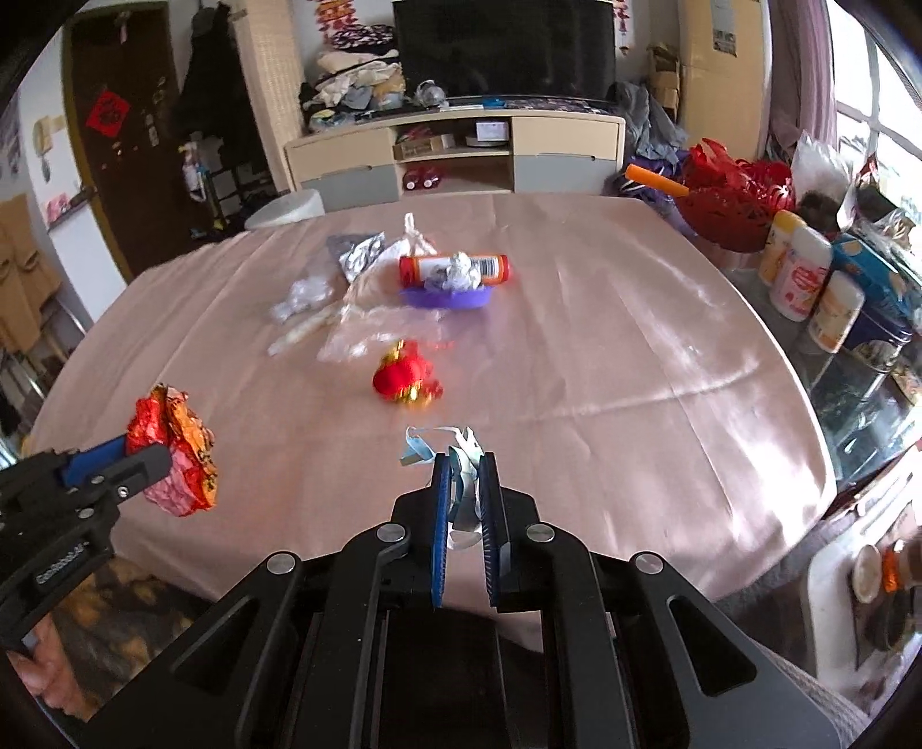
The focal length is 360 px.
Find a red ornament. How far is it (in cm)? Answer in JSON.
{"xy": [404, 375], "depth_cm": 21.8}
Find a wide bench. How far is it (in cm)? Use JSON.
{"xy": [605, 323], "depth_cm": 27.1}
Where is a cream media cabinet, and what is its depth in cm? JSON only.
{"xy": [456, 153], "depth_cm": 131.7}
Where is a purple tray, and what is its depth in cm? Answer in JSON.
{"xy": [447, 298], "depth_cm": 25.0}
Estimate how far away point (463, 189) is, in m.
1.428
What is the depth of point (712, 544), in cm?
14.5
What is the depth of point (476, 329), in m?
0.279
